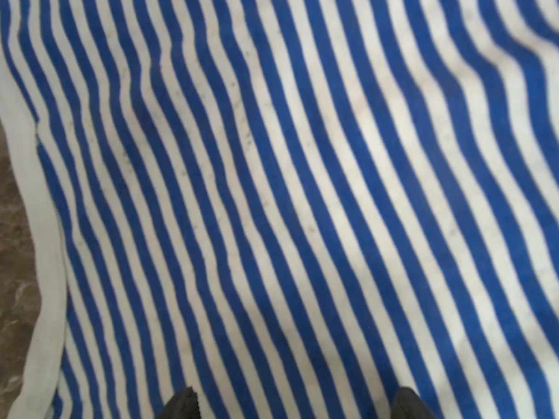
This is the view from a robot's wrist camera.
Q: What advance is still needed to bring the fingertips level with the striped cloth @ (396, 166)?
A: Around 3.2cm to go.
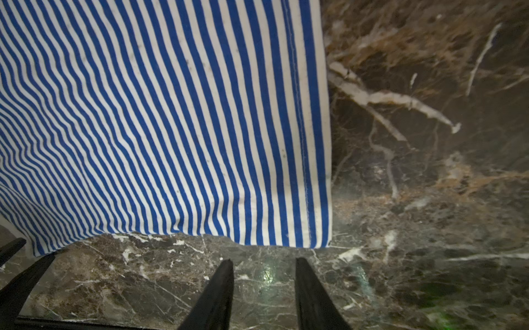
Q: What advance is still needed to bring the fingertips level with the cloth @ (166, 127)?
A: Around 6.5cm to go.
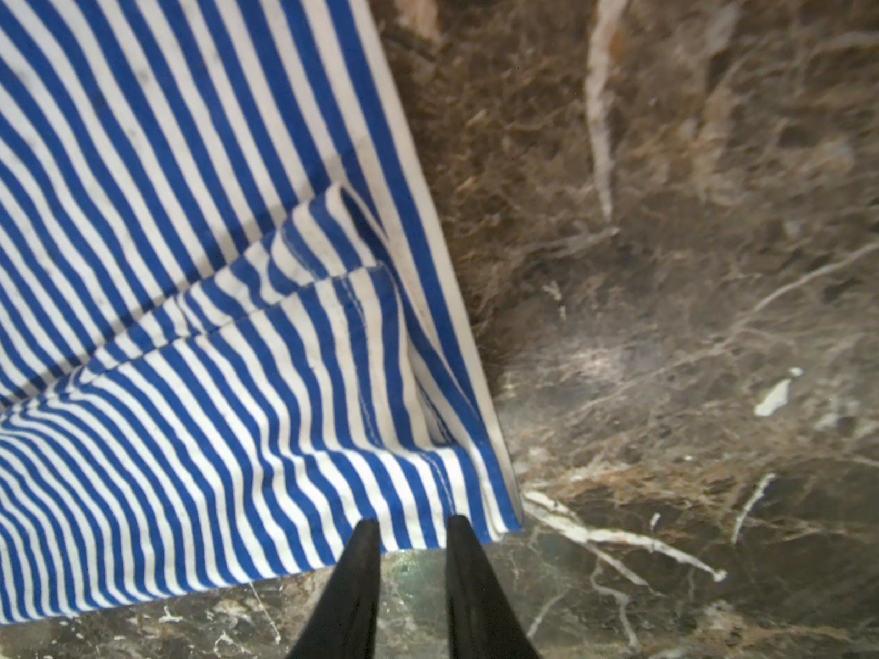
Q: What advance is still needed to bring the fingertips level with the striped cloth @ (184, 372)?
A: Around 3.4cm to go.
